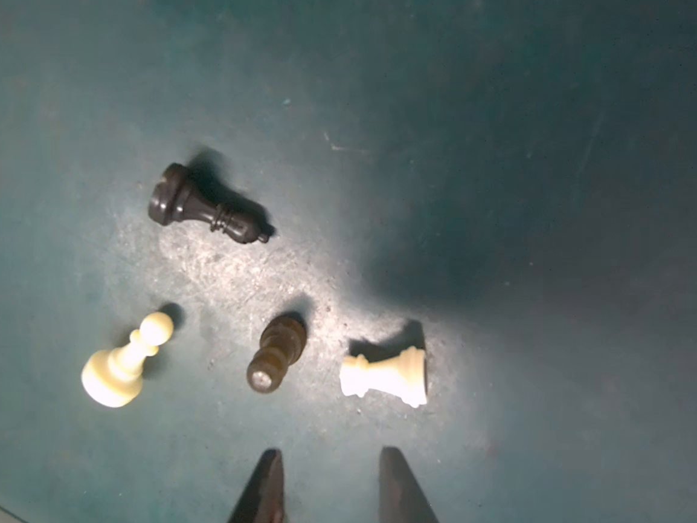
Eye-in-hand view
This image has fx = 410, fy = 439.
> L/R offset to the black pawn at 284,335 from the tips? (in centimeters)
left 1.3cm
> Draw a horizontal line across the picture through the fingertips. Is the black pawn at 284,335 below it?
no
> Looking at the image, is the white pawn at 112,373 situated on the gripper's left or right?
left
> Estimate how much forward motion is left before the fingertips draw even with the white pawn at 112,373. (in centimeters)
5.0cm
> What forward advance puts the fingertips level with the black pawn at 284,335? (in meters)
0.051m
